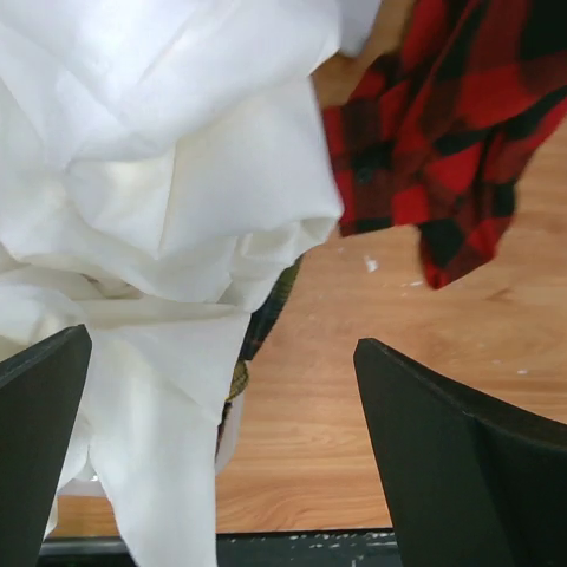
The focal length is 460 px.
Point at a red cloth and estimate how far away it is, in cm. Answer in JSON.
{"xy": [434, 138], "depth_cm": 27.0}
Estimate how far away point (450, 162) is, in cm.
32.8
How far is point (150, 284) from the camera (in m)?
0.18
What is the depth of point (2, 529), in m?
0.09
